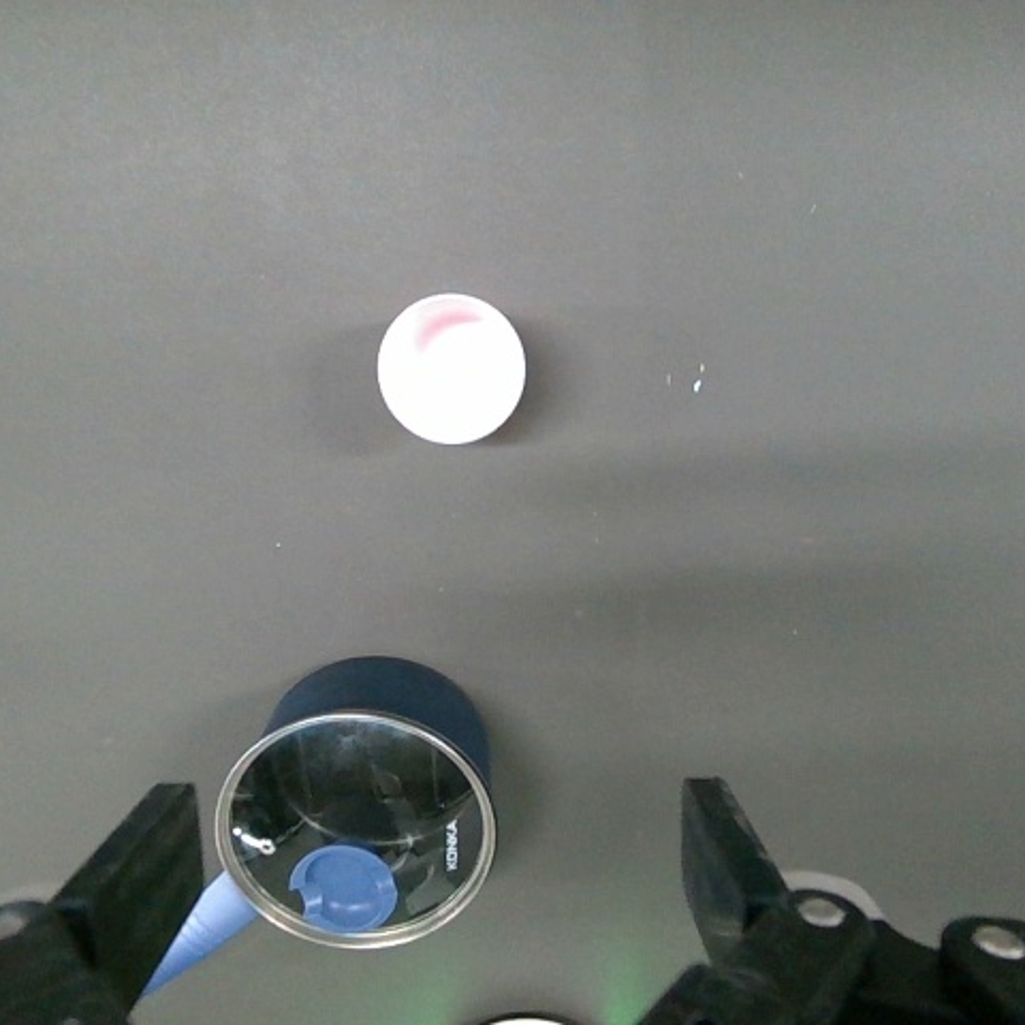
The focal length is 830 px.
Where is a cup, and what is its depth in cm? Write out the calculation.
Pixel: (453, 368)
Edge pixels: (398, 316), (505, 423)
Span in pixels = √((505 − 398)² + (423 − 316)²) = 151 px
Actual span ≈ 7.8 cm
Depth = focal length × actual span / span in pixels = 830 × 7.8 / 151 = 42.9 cm
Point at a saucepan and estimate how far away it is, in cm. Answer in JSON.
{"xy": [366, 735], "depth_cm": 51.4}
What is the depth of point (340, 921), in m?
0.476
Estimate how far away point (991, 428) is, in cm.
52.0
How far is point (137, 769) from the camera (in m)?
0.591
